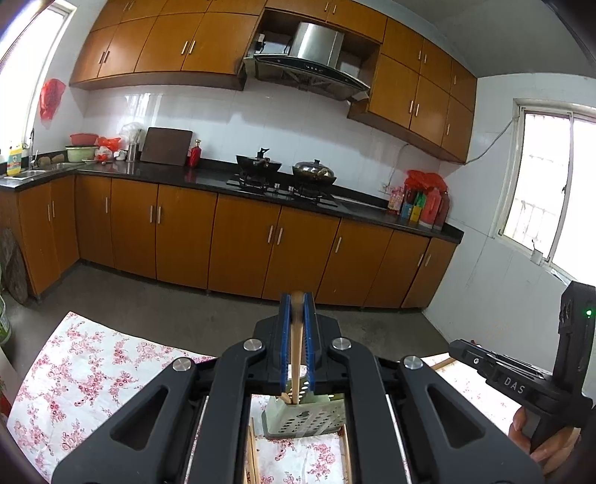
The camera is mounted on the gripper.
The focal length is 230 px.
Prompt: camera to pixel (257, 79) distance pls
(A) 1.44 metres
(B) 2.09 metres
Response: A

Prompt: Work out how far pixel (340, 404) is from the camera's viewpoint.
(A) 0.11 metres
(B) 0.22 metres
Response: B

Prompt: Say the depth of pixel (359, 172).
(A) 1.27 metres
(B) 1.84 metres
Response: B

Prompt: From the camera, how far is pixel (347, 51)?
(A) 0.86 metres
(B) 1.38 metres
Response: B

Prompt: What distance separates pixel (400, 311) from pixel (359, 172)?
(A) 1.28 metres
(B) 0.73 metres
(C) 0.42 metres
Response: A

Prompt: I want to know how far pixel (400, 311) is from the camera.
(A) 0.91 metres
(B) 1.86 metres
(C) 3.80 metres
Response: B

